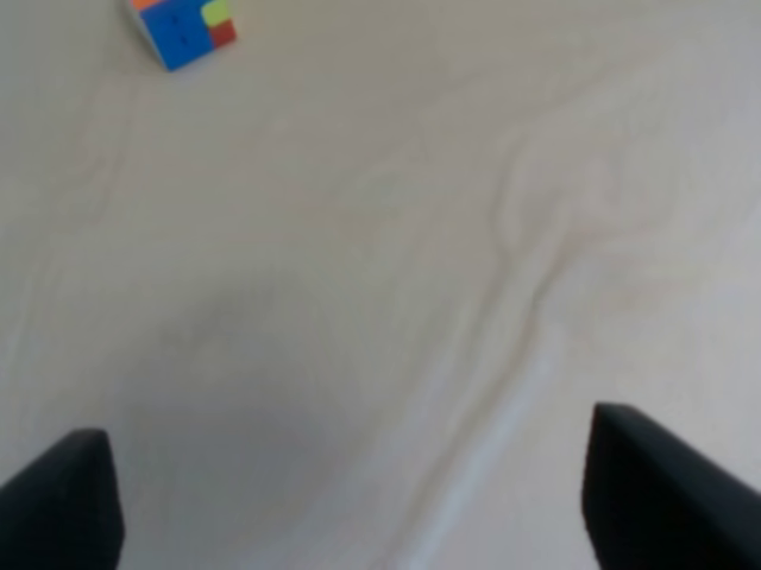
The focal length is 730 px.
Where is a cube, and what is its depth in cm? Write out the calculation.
Pixel: (182, 26)
Edge pixels: (145, 35), (236, 35)
Size in the image = 236 - 145 = 91 px
True size ~ 6.1 cm
Distance = focal length * true size / size in the image = 730 * 6.1 / 91 = 48.9 cm
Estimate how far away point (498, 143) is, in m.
0.45
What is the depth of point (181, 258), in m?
0.43
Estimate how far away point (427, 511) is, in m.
0.35
